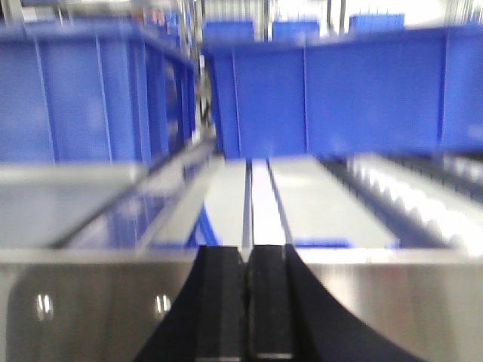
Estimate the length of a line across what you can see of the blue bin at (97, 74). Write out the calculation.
True size ≈ 14.6 cm
Endpoints: (97, 20), (97, 161)
Size in pixels = 161 − 20 = 141 px
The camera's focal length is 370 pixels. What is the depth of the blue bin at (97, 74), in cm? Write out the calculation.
Distance = focal length × true size / size in pixels = 370 × 14.6 / 141 = 38.3 cm
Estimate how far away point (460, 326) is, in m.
0.186
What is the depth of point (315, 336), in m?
0.068
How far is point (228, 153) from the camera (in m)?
0.573
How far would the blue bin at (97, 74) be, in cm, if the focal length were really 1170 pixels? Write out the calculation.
Distance = focal length × true size / size in pixels = 1170 × 14.6 / 141 = 121.1 cm
